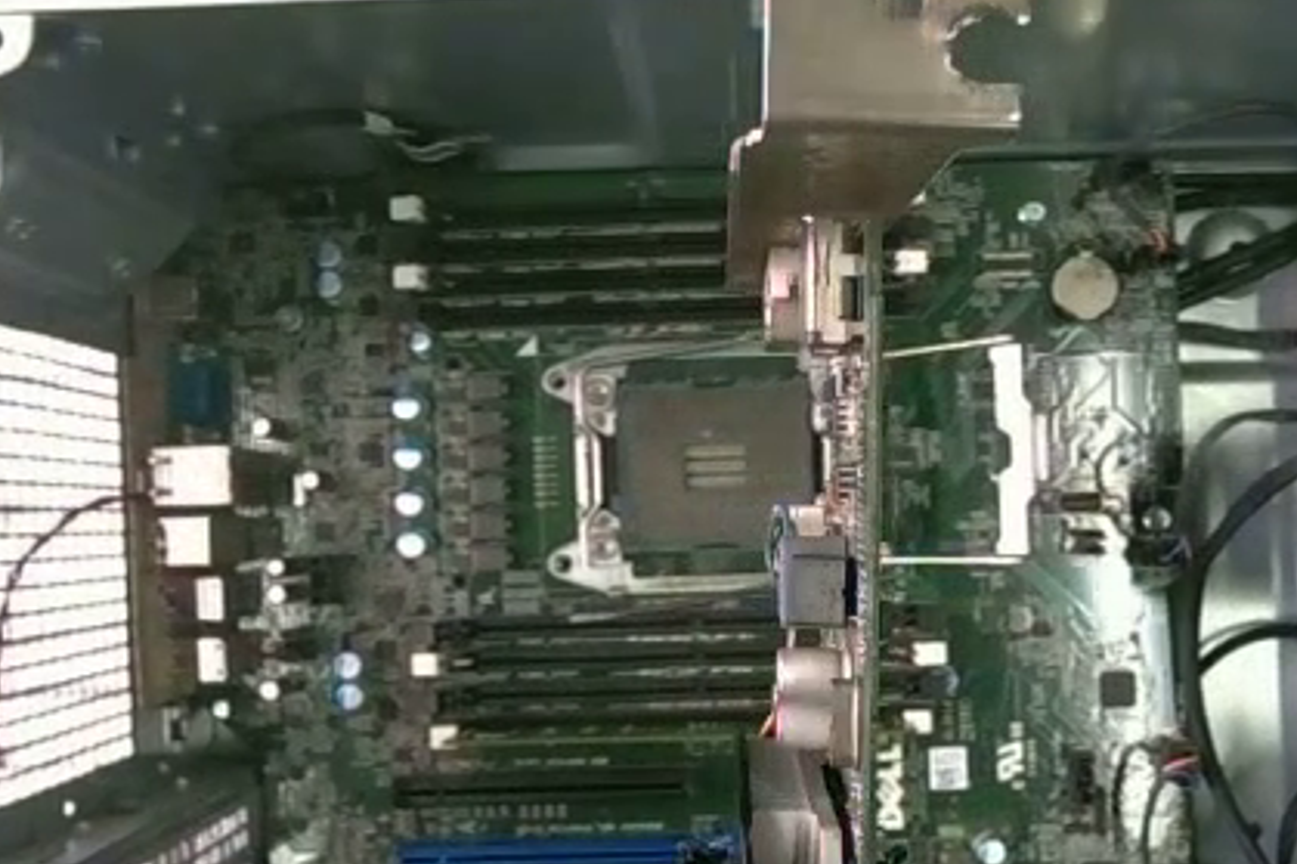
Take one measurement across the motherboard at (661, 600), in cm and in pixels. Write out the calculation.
Physical span ≈ 29.9 cm
Edges: (158, 613), (1157, 588)
Span in pixels = √((1157 − 158)² + (613 − 588)²) = 999 px
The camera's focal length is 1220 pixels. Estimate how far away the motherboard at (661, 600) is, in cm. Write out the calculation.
Distance = focal length × physical span / span in pixels = 1220 × 29.9 / 999 = 36.5 cm
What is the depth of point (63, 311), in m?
0.30
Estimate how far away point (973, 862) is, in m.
0.37
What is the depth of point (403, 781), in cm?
37.2
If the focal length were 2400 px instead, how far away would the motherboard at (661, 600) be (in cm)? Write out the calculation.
Distance = focal length × physical span / span in pixels = 2400 × 29.9 / 999 = 71.8 cm
